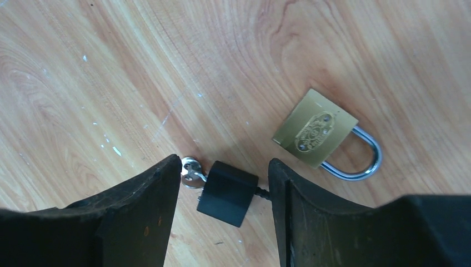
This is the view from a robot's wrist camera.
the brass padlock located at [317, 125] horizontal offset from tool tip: 5.5 cm to the right
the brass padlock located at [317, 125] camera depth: 13.6 cm
